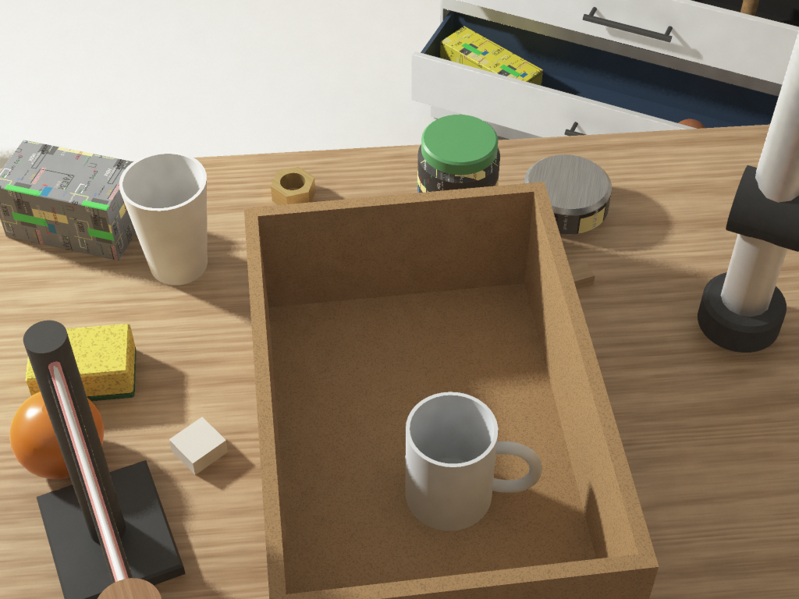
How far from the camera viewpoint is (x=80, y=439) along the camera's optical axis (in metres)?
0.795

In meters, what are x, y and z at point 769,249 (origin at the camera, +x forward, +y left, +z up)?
(1.045, -0.305, 0.042)

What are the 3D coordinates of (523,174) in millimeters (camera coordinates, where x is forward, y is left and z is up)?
(1281, -125, 127)

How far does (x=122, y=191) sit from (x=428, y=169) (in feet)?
0.882

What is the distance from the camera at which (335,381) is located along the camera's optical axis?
1101mm

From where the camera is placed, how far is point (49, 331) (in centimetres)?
81.7

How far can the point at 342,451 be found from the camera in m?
1.051

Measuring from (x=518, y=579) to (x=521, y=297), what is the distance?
1.236 feet

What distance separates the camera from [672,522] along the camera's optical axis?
1.010 meters

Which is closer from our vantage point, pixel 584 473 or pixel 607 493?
pixel 607 493

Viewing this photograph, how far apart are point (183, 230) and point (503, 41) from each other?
1.511 metres

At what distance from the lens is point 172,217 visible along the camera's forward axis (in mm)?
1102

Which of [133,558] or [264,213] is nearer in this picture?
[133,558]

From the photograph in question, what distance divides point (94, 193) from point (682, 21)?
1.268 meters

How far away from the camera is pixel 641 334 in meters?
1.140

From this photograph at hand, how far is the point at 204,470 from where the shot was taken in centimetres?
104.3

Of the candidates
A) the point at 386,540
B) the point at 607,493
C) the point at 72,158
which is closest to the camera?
the point at 607,493
